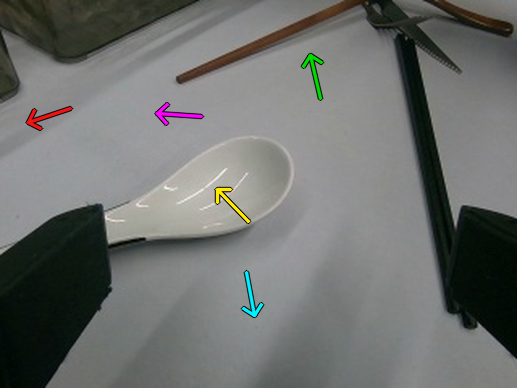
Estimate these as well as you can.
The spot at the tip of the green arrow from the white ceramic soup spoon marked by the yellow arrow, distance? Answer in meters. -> 0.154 m
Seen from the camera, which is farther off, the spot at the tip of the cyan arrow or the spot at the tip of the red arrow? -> the spot at the tip of the red arrow
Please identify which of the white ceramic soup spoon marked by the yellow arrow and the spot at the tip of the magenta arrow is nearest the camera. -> the white ceramic soup spoon marked by the yellow arrow
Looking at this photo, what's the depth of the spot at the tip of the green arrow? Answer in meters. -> 0.254 m
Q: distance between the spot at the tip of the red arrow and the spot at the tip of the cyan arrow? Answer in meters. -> 0.141 m
